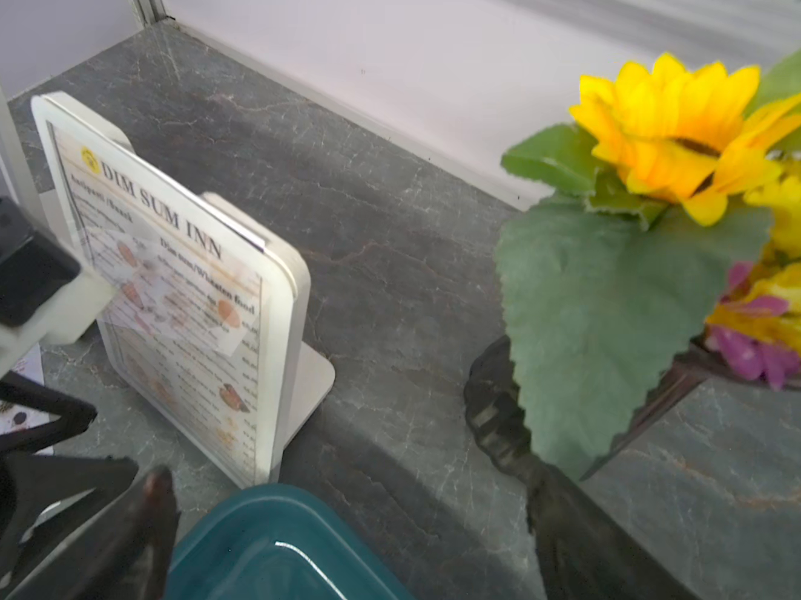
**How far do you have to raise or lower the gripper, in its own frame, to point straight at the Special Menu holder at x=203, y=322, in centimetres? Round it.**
You'd move 3 cm down.

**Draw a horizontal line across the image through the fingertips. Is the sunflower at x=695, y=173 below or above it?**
The sunflower at x=695, y=173 appears above the fingertips in the image.

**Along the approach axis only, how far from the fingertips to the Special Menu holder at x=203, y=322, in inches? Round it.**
Approx. 4 in.

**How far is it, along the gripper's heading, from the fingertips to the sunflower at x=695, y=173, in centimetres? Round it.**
Around 7 cm to go.

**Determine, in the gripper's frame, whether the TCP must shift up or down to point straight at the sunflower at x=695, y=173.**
Shift up.

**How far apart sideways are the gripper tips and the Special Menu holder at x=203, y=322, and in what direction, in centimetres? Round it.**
Approximately 8 cm to the left.

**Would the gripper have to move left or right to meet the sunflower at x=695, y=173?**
Right for the sunflower at x=695, y=173.

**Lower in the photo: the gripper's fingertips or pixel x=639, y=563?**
Pixel x=639, y=563 is lower in the photo.

